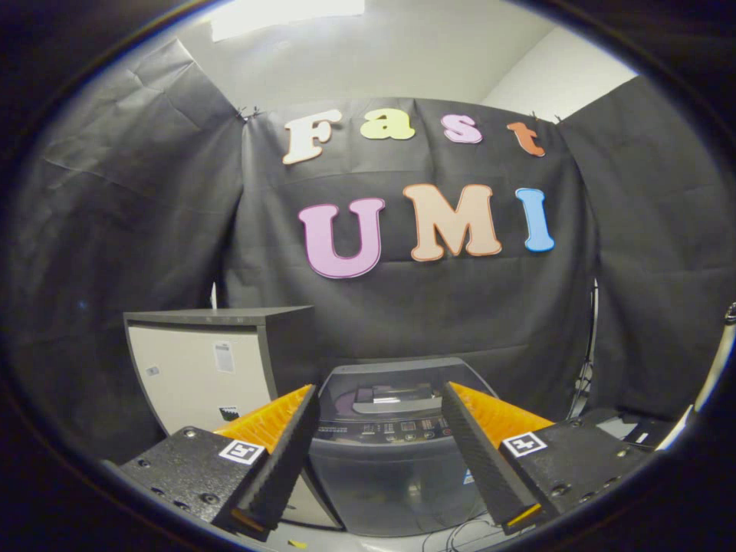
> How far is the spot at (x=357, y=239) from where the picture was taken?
29.8 inches
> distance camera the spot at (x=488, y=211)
29.6 inches
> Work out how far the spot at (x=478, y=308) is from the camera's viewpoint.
28.1 inches
